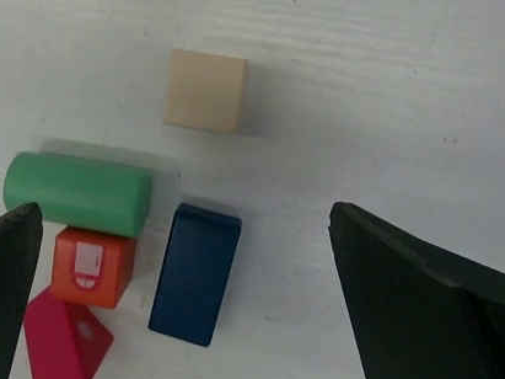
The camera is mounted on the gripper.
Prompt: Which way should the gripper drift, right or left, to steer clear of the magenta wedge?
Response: right

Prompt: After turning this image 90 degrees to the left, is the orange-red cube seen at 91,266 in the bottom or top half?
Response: bottom

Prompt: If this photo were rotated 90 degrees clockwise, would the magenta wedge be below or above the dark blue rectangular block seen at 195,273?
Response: above

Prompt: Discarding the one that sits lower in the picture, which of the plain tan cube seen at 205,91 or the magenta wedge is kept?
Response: the plain tan cube

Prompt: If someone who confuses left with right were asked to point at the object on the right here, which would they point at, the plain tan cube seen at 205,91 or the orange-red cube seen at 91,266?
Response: the orange-red cube

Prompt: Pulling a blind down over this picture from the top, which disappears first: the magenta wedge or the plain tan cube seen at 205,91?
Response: the plain tan cube

